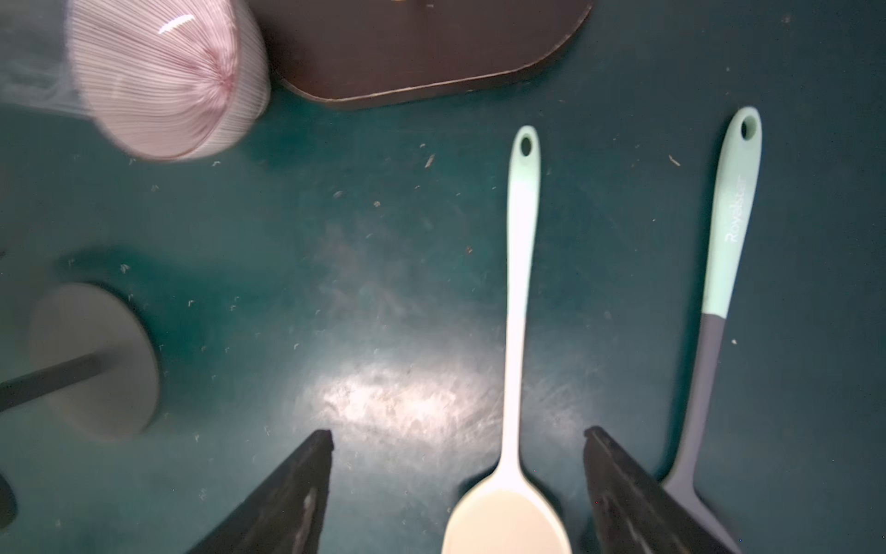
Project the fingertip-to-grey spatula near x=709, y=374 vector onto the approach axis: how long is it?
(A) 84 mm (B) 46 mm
A
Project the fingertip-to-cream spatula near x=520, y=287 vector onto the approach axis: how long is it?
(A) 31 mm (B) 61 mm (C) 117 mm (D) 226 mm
C
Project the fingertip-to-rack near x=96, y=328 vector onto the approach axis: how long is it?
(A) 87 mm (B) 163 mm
B
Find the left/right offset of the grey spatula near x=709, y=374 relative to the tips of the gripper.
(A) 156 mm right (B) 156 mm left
A
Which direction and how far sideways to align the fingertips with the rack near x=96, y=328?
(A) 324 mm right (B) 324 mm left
B
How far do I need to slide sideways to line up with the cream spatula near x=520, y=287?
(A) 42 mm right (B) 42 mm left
A
